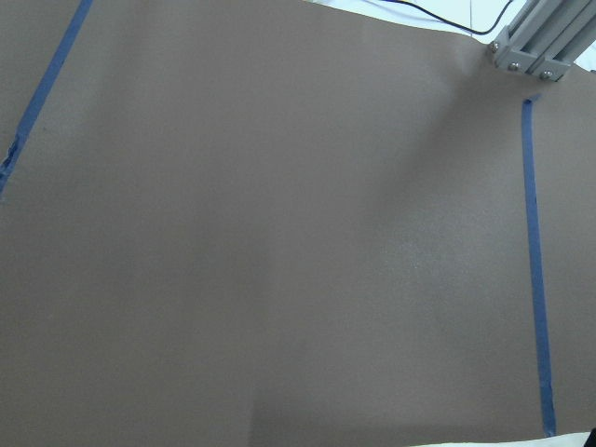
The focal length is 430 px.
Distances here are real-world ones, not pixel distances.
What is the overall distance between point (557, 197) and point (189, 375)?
0.325 meters

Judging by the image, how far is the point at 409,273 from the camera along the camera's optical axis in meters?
0.318

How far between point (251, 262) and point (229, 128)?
11.1 centimetres

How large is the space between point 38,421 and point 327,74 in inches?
12.91

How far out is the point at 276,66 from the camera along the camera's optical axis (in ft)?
1.223

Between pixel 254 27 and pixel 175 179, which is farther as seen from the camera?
pixel 254 27

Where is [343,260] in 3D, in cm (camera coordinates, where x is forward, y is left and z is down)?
(31.4, -3.2, 2.5)

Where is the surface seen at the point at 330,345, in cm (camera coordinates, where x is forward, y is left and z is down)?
(28.8, -2.1, 8.0)

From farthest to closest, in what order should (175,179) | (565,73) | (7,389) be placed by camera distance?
(565,73) > (175,179) > (7,389)

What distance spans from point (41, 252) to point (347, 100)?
0.854ft

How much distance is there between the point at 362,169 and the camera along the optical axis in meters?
0.347

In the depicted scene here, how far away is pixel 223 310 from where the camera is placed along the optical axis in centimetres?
28.7

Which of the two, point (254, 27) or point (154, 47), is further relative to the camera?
point (254, 27)

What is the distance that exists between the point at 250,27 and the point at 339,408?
12.58 inches

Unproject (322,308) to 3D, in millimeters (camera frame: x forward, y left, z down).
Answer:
(298, -17, 57)

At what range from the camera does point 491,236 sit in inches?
13.45

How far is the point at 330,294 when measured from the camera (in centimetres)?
30.2

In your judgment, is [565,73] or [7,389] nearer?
[7,389]

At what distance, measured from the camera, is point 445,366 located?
295 millimetres

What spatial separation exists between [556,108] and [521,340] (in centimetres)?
23.0

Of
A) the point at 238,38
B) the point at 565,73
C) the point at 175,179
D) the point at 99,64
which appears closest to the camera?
the point at 175,179

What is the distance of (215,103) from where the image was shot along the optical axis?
13.72 inches

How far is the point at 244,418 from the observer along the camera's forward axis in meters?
0.264
